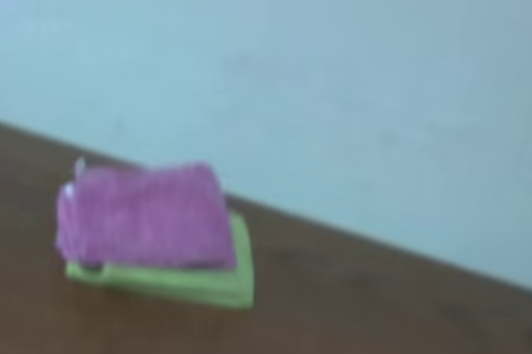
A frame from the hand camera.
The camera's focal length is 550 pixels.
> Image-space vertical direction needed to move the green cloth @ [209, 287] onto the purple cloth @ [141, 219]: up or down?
Up.
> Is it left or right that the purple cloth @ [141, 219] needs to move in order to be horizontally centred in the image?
Right.
